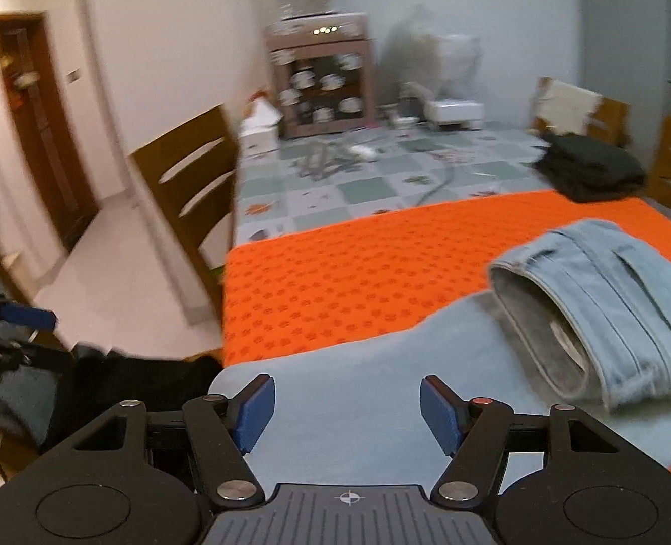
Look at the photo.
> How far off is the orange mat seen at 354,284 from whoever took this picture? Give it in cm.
45.9 centimeters
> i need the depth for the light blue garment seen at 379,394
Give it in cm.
29.3 centimeters
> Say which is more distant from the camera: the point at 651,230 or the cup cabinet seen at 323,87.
the cup cabinet seen at 323,87
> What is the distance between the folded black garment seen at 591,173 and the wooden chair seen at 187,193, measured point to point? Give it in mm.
973 millimeters
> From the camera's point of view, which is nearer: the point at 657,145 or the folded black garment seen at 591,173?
the folded black garment seen at 591,173
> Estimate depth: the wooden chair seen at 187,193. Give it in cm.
98.7 centimeters
